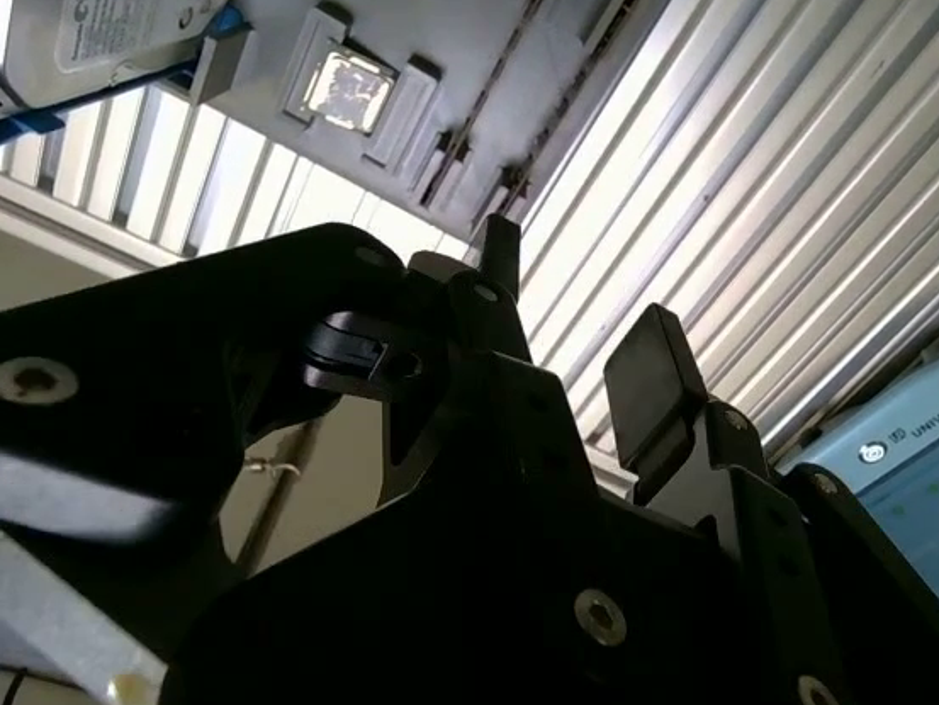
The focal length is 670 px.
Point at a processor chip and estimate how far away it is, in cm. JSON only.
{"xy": [348, 87], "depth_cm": 32.1}
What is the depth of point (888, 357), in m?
0.418
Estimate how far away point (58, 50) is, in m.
0.208
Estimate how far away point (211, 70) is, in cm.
29.5
